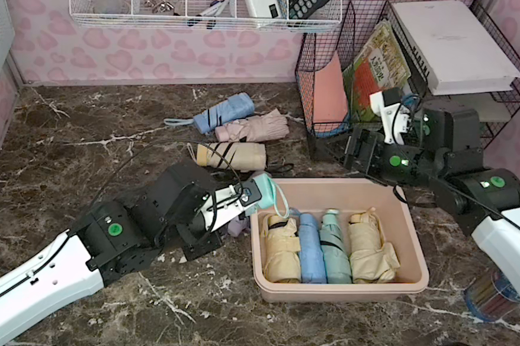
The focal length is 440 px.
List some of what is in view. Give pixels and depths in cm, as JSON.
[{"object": "white paper stack", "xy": [456, 52], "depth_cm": 95.2}, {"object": "pink folder", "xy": [332, 99], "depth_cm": 114.3}]
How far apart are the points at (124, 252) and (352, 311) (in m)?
0.563
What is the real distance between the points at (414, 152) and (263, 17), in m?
0.449
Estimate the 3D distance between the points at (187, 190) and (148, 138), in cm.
60.9
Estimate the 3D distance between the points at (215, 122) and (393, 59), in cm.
43.8
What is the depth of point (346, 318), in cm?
83.6
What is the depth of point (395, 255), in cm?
82.8
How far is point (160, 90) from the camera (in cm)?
121.9
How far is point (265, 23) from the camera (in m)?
0.931
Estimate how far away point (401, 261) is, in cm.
82.7
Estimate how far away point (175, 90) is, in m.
1.215
